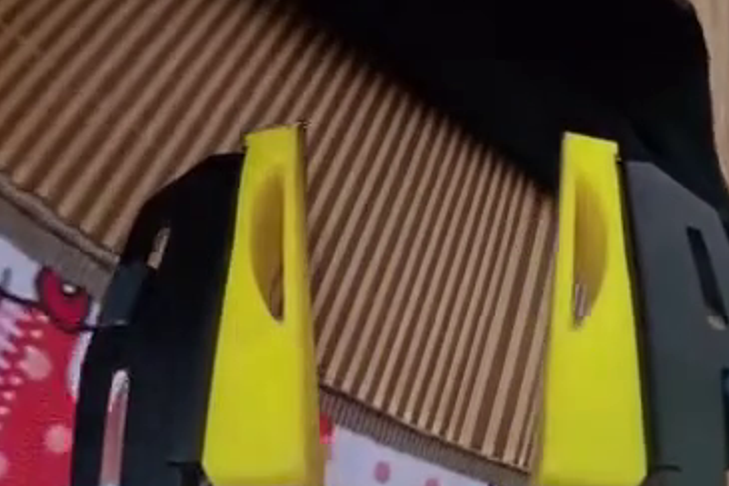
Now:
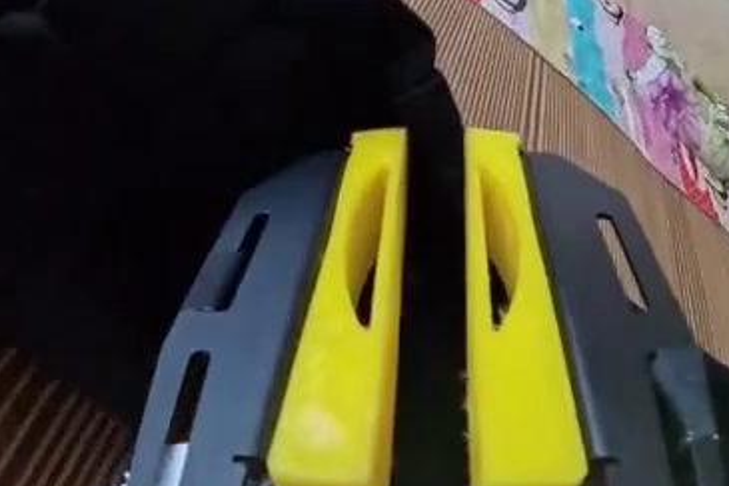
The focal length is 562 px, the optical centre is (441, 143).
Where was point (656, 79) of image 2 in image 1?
out of view
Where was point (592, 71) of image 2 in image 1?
out of view
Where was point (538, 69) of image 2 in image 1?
out of view
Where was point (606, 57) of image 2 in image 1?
out of view
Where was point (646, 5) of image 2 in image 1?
out of view
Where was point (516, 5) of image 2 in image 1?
out of view
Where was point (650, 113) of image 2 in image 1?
out of view
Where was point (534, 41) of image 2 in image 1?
out of view
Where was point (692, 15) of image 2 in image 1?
out of view
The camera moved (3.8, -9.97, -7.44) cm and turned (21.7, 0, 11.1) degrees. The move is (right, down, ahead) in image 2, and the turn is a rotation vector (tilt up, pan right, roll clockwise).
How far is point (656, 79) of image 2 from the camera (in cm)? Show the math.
Match in image 1: out of view, so can't triangulate
Depth by eye ≈ 116.4 cm
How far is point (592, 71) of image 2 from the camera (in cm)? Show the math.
Match in image 1: out of view, so can't triangulate
Depth by eye ≈ 101.3 cm
